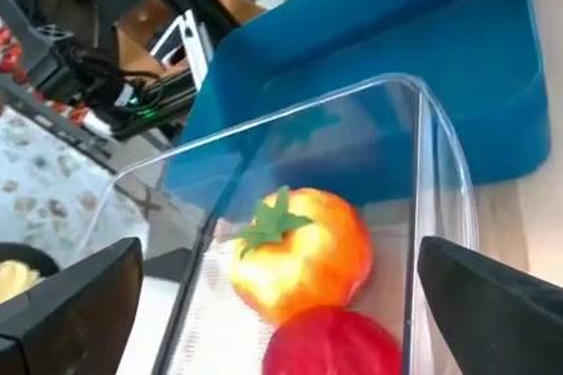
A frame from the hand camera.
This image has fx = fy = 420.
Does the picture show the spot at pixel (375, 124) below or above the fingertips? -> The spot at pixel (375, 124) appears above the fingertips in the picture.
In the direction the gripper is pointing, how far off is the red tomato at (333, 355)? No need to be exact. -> Around 3 centimetres forward.
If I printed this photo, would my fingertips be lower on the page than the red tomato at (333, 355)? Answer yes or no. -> No.
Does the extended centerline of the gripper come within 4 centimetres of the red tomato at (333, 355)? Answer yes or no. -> no
